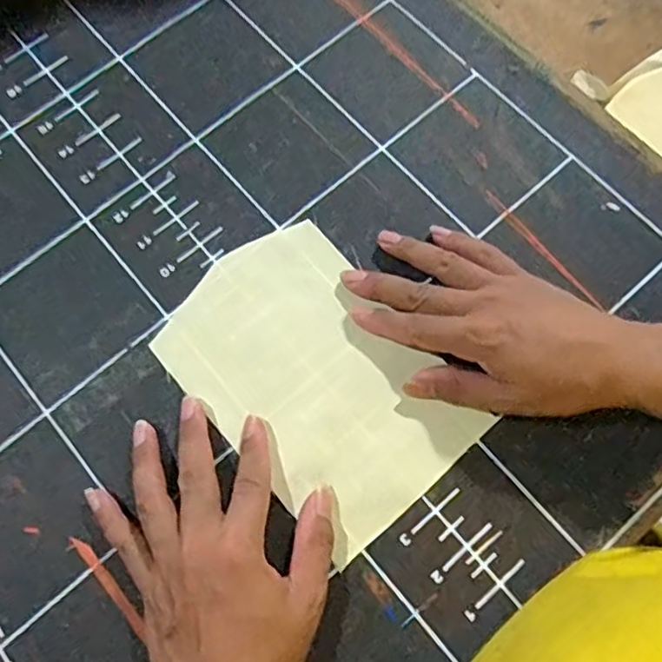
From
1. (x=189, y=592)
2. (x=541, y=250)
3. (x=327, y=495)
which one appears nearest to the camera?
(x=189, y=592)

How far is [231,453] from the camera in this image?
1.320 ft

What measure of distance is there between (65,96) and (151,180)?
10.4 cm

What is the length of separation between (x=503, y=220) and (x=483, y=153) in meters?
0.06

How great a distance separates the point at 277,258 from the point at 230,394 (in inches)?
3.98

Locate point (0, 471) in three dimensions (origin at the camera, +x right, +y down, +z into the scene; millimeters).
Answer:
(-213, 90, 404)

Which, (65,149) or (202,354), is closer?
(202,354)

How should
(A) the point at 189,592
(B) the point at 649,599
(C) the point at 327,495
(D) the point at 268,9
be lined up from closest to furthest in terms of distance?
(B) the point at 649,599
(A) the point at 189,592
(C) the point at 327,495
(D) the point at 268,9

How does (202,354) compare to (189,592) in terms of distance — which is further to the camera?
(202,354)

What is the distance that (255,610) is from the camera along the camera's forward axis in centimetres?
33.1

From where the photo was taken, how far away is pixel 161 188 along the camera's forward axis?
18.14 inches

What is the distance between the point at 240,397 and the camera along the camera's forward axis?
413 millimetres

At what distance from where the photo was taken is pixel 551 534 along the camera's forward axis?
1.269ft

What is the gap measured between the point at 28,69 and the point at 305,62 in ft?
0.71

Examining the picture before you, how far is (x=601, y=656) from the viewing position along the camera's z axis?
0.935 feet

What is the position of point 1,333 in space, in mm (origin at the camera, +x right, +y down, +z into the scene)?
(-226, 1, 429)

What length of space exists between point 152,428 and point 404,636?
0.20m

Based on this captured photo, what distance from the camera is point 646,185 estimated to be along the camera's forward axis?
0.46 m

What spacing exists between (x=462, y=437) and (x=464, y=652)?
12.6 centimetres

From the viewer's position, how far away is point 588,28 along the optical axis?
725 millimetres

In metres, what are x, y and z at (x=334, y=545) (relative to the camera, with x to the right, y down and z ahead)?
(0.002, 0.132, 0.386)

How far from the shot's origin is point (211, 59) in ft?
1.63

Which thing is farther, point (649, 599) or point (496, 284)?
point (496, 284)
